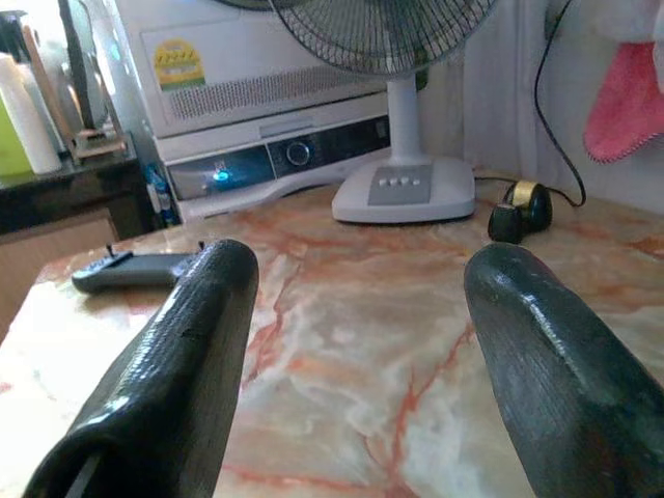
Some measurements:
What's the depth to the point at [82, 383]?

43.0 centimetres

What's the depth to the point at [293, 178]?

94.0 centimetres

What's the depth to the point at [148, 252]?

70.4 centimetres

